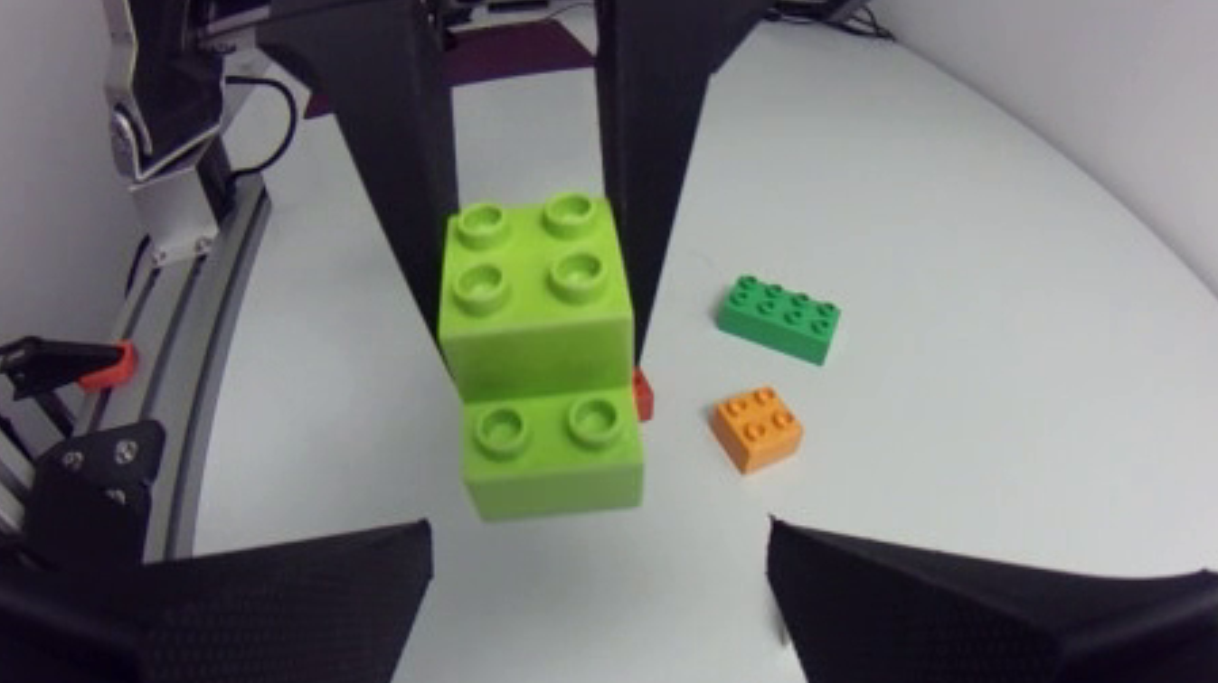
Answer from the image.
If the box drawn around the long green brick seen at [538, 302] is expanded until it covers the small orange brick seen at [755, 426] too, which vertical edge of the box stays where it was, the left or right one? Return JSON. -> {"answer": "left"}
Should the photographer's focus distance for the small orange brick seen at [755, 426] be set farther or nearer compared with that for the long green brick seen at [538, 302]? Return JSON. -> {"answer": "farther"}
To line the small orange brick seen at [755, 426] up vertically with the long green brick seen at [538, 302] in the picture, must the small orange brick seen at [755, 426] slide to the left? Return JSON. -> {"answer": "yes"}
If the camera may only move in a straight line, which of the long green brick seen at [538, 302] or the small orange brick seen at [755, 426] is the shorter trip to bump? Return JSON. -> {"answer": "the long green brick"}
